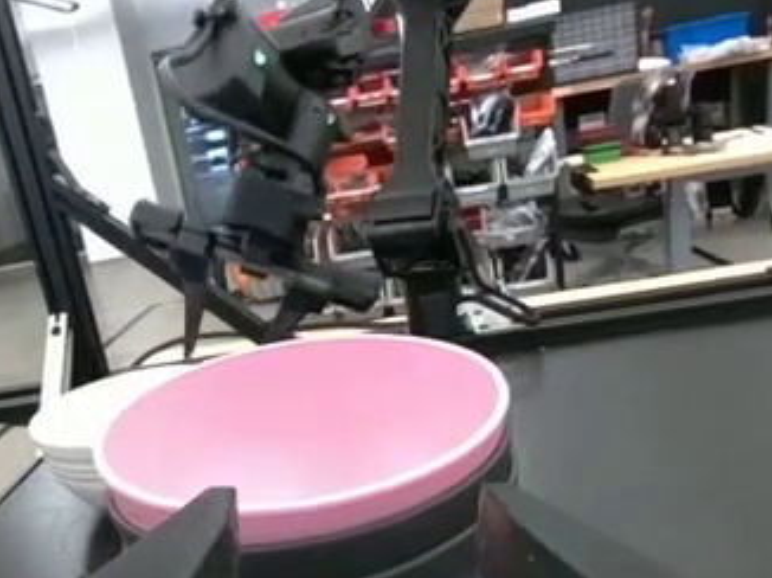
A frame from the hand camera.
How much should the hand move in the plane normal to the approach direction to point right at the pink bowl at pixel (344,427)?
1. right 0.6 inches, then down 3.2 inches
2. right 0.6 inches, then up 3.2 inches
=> 1. right 0.6 inches, then down 3.2 inches
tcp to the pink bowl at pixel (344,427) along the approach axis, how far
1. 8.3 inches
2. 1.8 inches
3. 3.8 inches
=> 1. 8.3 inches
